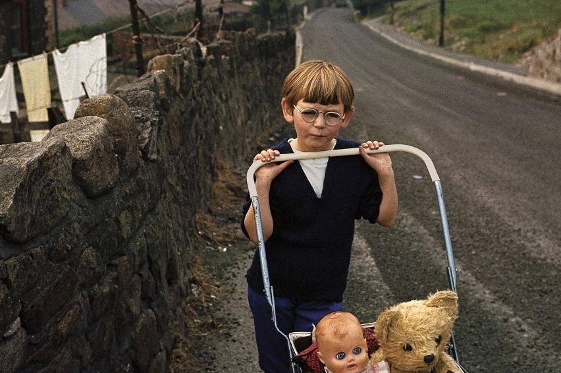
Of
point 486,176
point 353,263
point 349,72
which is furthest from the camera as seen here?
point 349,72

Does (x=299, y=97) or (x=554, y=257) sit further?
(x=554, y=257)

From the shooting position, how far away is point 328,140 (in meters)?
4.06

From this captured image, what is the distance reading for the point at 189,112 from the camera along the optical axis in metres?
8.28

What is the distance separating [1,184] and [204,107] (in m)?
6.16

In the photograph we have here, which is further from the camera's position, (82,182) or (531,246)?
(531,246)

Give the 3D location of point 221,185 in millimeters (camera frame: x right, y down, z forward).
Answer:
(-674, -13, 10002)

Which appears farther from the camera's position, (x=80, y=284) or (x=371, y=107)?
(x=371, y=107)

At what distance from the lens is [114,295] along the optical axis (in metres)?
4.63

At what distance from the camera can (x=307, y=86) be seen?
392cm

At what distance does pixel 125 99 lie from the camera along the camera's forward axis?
6273 mm

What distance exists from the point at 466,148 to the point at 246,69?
3793 mm

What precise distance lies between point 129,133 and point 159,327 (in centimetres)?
125

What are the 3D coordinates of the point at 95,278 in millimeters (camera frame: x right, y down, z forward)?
(-923, 458, 4379)

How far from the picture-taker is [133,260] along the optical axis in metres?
5.01

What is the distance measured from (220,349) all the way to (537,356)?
2.20 metres

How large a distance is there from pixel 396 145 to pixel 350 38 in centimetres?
5173

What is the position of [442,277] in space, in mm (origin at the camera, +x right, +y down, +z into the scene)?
(1400, 781, 7717)

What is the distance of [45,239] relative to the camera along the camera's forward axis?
3758mm

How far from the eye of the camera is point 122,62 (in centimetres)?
2931

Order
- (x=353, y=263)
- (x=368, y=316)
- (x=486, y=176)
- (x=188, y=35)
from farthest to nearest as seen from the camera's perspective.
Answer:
(x=188, y=35), (x=486, y=176), (x=353, y=263), (x=368, y=316)

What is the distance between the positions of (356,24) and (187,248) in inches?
2592

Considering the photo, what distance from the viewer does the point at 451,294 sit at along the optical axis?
12.8 feet
